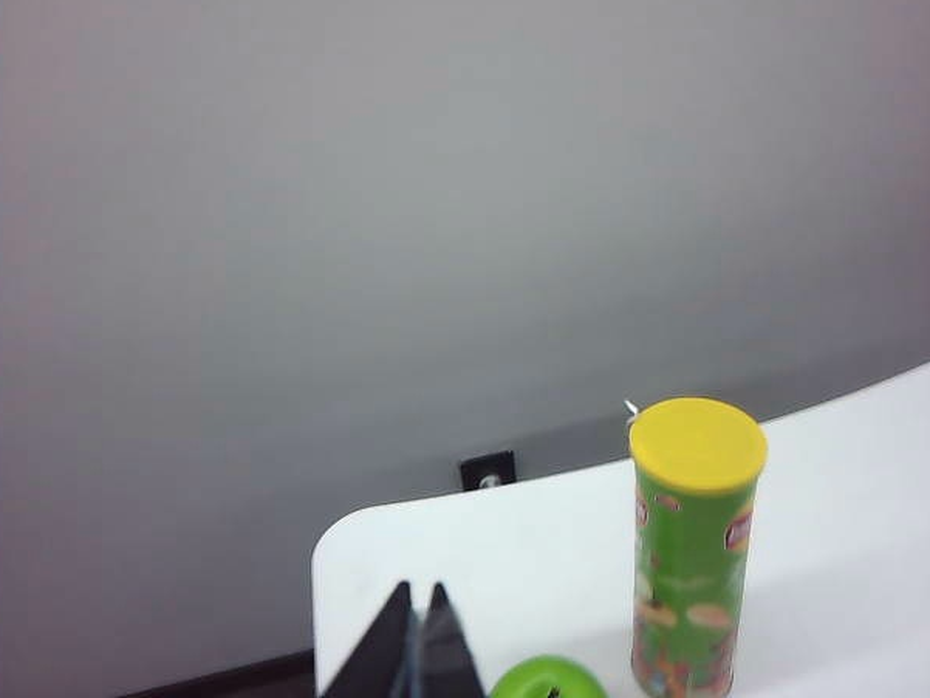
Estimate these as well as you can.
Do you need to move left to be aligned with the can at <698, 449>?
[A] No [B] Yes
A

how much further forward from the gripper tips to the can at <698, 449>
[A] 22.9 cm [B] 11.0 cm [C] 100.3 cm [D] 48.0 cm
A

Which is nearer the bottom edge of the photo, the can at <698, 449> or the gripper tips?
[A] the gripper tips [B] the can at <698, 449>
A

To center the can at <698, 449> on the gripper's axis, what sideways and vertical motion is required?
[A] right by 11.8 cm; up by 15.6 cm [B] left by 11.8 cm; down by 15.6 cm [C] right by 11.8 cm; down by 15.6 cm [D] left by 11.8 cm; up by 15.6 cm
C

